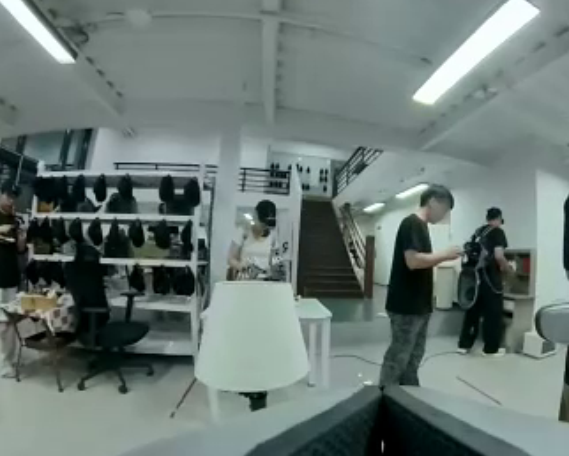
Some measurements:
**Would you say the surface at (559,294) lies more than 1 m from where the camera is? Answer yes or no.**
yes

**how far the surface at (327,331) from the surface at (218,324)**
1.37 m

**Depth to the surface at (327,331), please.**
1.67 m

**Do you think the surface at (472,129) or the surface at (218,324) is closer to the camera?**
the surface at (218,324)

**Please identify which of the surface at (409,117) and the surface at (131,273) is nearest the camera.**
the surface at (131,273)

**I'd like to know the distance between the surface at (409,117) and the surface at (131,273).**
3.58 m

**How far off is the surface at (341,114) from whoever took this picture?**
3.31 m

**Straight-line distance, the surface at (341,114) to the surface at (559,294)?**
3.86 m

